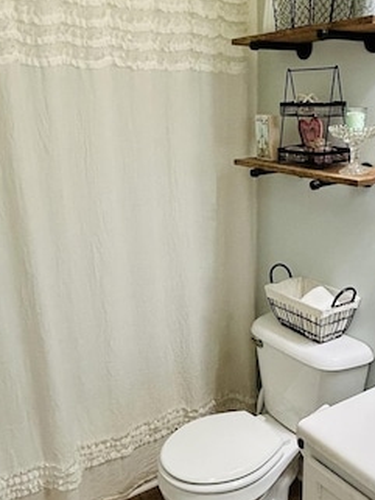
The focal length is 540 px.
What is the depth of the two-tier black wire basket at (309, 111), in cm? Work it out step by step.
Edges: (314, 66), (315, 169)
True size ≈ 32.0 cm
Apparent size = √((315 − 314)² + (169 − 66)²) = 103 px
Distance = focal length × true size / apparent size = 540 × 32.0 / 103 = 167.8 cm
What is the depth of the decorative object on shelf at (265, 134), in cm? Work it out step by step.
Edges: (266, 114), (266, 159)
True size ≈ 15.4 cm
Apparent size = 159 − 114 = 45 px
Distance = focal length × true size / apparent size = 540 × 15.4 / 45 = 184.8 cm
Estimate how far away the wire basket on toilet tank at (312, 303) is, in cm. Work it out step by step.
Edges: (264, 287), (354, 317)
True size ≈ 30.2 cm
Apparent size = √((354 − 264)² + (317 − 287)²) = 95 px
Distance = focal length × true size / apparent size = 540 × 30.2 / 95 = 171.7 cm
